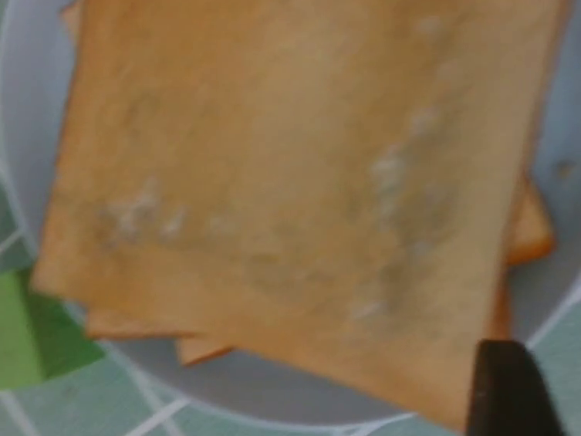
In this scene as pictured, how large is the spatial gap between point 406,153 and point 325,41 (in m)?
0.031

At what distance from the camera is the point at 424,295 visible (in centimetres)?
15.4

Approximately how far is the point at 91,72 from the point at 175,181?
0.036m

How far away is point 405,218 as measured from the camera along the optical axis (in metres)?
0.156

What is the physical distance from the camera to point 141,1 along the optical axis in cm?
17.0

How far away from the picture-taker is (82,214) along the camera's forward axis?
180mm

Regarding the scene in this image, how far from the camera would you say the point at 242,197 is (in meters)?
0.164

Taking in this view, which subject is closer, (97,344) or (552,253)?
(552,253)

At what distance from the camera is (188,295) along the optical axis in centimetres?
17.4

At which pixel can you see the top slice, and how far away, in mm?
(293, 149), 159 mm

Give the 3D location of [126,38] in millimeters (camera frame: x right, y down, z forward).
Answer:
(-40, -43, 173)

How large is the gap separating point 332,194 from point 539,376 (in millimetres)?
70

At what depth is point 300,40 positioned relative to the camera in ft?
0.514

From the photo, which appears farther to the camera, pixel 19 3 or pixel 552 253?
pixel 19 3

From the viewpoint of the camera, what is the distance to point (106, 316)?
190 millimetres

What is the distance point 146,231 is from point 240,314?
3.1 cm

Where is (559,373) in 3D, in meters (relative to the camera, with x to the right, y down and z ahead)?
(0.077, 0.045, 0.195)

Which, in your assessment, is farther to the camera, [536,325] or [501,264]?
[536,325]
